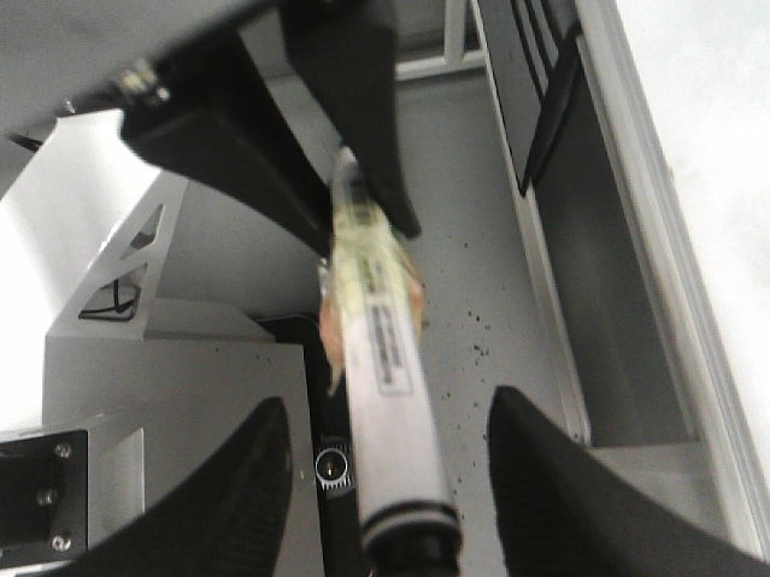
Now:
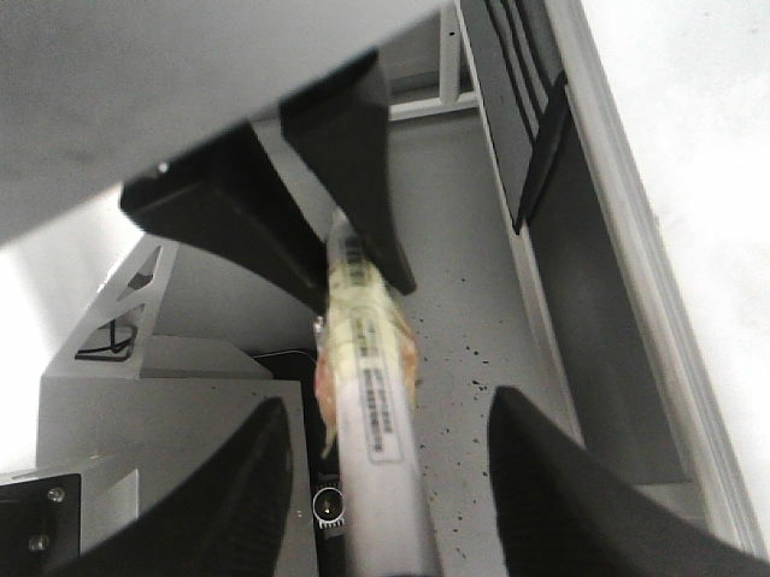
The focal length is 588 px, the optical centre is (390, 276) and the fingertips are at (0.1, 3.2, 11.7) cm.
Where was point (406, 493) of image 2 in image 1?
[418, 426]
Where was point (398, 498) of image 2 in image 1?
[408, 428]
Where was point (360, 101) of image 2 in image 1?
[367, 20]
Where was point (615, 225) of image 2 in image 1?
[627, 178]
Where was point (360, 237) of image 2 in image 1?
[365, 177]
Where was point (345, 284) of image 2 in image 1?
[350, 224]
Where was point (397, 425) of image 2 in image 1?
[406, 360]
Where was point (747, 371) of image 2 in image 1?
[761, 330]
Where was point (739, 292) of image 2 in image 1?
[755, 246]
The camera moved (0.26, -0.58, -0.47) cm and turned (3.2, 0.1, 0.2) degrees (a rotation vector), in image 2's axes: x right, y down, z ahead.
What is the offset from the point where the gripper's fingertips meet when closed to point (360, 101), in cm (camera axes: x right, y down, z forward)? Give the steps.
Same point in image 1: (367, 20)
Lens distortion: small
Without the rotation = (367, 20) rotated by (-3.2, -0.1, -0.2) degrees = (366, 58)
Disparity in y = 58 - 101 = -43 px
Pixels from centre = 58 - 276 = -218 px
Depth = (focal length * move down - pixels from centre * move ahead) / disparity = (588 * (-0.58) - (-218) * (-0.47)) / (-43) = (-341.04 - 102.46) / (-43) = -443.5 / (-43) = 10.3 cm
Right of the camera = (x - centre x) * depth / focal length = (360 - 390) * 10.3 / 588 = -0.5 cm
Down from the camera = (y - centre y) * depth / focal length = (101 - 276) * 10.3 / 588 = -3.1 cm
From the fingertips = (right, down, depth) - fingertips = (-0.5, -3.1, 10.3) - (0.1, 3.2, 11.7) = (-0.6, -6.3, -1.4) cm
Is that point where the fingertips would close? no
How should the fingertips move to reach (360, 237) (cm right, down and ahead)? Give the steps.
Same point in image 1: (365, 177)
Lens distortion: small
Without the rotation = (365, 177) rotated by (-3.2, -0.1, -0.2) degrees = (364, 211)
Disparity in y = 211 - 237 = -26 px
Pixels from centre = 211 - 276 = -65 px
Depth = (focal length * move down - pixels from centre * move ahead) / disparity = (588 * (-0.58) - (-65) * (-0.47)) / (-26) = (-341.04 - 30.55) / (-26) = -371.59 / (-26) = 14.3 cm
Right of the camera = (x - centre x) * depth / focal length = (360 - 390) * 14.3 / 588 = -0.7 cm
Down from the camera = (y - centre y) * depth / focal length = (237 - 276) * 14.3 / 588 = -0.9 cm
From the fingertips = (right, down, depth) - fingertips = (-0.7, -0.9, 14.3) - (0.1, 3.2, 11.7) = (-0.8, -4.1, 2.6) cm
Is that point where the fingertips would close? no
